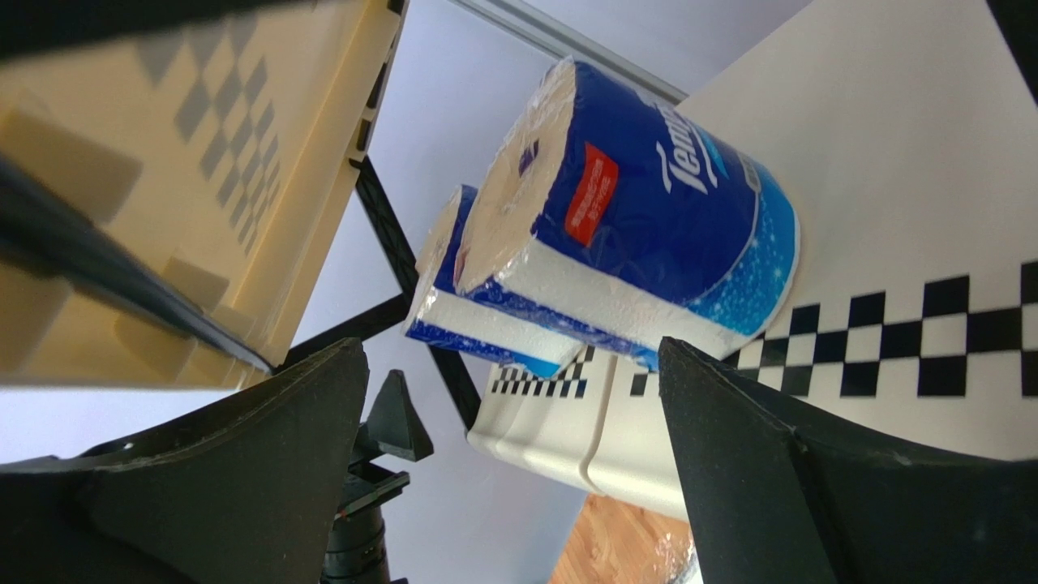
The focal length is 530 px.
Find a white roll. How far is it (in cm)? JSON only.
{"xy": [632, 236], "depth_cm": 17.8}
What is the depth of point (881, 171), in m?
0.19
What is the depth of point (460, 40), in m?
0.63
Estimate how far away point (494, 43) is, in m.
0.64
